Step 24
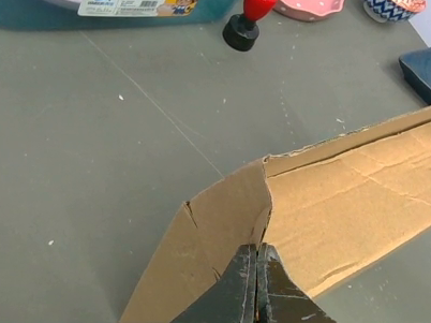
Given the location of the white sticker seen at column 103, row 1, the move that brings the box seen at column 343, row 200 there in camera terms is 7.3 in left, 7.2 in up and 6.5 in forward.
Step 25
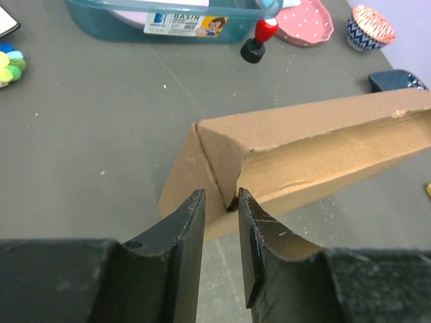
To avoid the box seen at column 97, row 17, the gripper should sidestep right.
